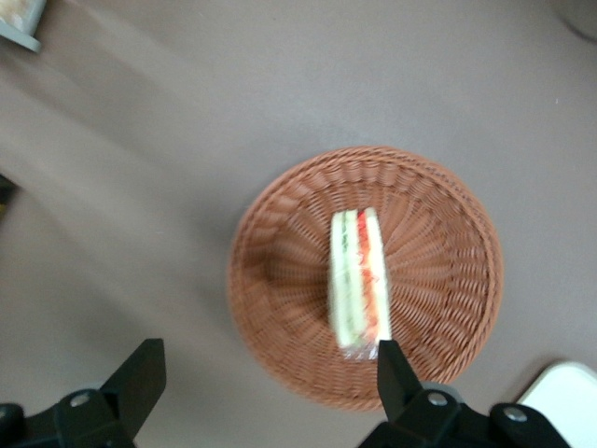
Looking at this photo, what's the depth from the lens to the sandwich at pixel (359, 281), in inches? Approximately 13.7 in
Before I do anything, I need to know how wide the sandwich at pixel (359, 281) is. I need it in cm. Approximately 5.7 cm
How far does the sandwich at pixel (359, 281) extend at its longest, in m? Approximately 0.157 m
